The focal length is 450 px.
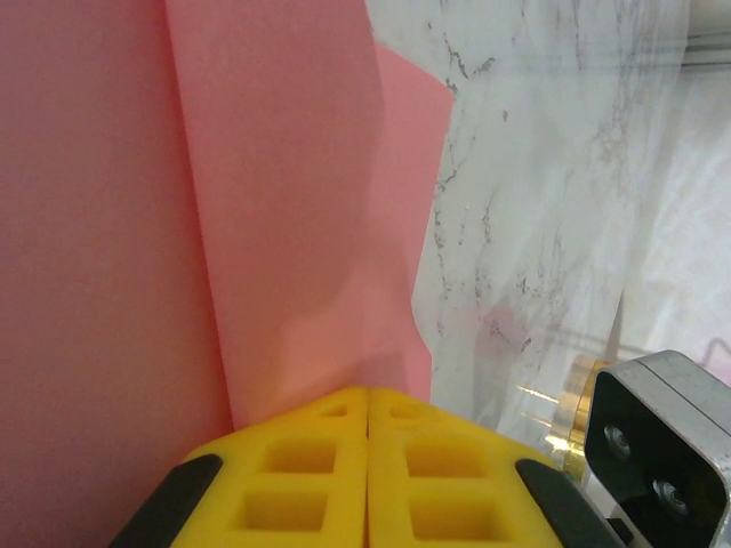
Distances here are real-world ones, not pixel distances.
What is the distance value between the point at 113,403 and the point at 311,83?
56 mm

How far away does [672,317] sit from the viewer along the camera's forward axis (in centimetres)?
58.1

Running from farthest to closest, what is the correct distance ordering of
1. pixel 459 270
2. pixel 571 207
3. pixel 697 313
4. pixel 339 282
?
pixel 697 313
pixel 571 207
pixel 459 270
pixel 339 282

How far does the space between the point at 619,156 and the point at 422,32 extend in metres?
0.304

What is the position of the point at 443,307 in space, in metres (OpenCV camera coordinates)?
(0.025, 0.011, 0.138)

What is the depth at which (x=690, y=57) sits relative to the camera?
58.7 cm

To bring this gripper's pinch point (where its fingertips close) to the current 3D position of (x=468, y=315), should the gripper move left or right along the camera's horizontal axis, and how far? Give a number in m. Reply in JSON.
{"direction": "right", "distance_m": 0.036}

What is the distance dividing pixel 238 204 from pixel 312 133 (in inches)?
0.74

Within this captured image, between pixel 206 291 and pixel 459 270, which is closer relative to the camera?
pixel 206 291

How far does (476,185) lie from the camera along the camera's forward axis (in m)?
0.138

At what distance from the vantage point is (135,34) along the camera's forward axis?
52 mm

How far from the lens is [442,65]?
10.7cm

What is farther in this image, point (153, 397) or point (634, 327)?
point (634, 327)

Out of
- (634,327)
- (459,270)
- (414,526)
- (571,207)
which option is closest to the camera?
(414,526)

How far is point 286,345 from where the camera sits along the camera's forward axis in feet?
0.262

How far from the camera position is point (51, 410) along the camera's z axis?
53mm

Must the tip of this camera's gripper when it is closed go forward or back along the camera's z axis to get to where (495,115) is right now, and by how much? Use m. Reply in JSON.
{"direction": "forward", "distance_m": 0.043}

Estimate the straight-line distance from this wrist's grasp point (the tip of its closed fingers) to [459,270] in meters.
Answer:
0.063

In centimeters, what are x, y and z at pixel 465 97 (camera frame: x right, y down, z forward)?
(2.7, -4.7, 12.0)

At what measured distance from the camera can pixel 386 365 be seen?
0.107 m

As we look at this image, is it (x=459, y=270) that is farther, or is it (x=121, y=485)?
(x=459, y=270)

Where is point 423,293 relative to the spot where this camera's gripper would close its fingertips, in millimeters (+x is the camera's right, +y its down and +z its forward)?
(15, -24, 29)

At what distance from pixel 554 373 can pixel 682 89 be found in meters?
0.529

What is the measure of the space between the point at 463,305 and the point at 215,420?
96 millimetres

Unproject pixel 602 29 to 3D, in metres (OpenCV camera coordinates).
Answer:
(0.119, -0.121, 0.220)

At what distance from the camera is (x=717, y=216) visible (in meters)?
0.566

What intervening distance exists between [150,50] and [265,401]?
0.056 meters
